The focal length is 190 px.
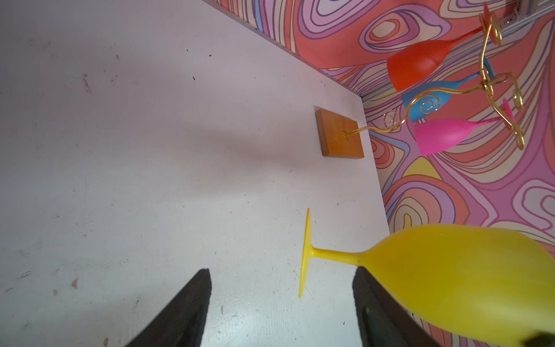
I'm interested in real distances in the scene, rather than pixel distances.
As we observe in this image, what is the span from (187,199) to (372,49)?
0.664 m

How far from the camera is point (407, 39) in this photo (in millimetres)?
590

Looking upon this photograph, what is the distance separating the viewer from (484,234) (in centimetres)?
14.1

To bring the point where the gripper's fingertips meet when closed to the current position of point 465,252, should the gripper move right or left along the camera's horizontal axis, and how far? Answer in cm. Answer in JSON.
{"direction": "right", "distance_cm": 12.9}

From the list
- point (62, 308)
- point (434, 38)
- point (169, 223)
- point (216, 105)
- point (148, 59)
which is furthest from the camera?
point (434, 38)

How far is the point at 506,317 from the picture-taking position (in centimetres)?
11.9

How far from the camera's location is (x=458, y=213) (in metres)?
0.620

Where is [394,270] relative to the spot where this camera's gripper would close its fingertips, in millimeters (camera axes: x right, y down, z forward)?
(86, 19, 50)

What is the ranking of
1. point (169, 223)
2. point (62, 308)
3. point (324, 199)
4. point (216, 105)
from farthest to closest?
point (324, 199) → point (216, 105) → point (169, 223) → point (62, 308)

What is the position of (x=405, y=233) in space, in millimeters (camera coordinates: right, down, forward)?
(102, 48, 158)

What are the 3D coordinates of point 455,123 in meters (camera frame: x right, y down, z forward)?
(0.425, -0.106, 0.467)

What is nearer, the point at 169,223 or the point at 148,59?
the point at 169,223

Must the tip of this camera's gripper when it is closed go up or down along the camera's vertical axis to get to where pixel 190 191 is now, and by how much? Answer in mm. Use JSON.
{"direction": "up", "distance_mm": 23}

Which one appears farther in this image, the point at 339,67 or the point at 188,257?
the point at 339,67

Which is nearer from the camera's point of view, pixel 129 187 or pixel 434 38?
pixel 129 187

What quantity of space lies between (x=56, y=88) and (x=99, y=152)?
0.072 meters

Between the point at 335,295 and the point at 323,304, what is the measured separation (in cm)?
4.9

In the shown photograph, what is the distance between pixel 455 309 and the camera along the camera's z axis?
0.127 meters

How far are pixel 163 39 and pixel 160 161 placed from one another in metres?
0.180

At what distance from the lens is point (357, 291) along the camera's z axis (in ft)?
0.299

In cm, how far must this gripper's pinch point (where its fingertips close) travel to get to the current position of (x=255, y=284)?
25.3

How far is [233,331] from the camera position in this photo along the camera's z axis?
27.4 cm

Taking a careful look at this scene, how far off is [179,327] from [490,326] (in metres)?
0.182

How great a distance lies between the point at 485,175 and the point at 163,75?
850 millimetres

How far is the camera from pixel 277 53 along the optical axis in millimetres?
482

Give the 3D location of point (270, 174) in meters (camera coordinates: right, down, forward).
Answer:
(-0.017, 0.007, 0.383)

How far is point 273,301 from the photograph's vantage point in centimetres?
32.7
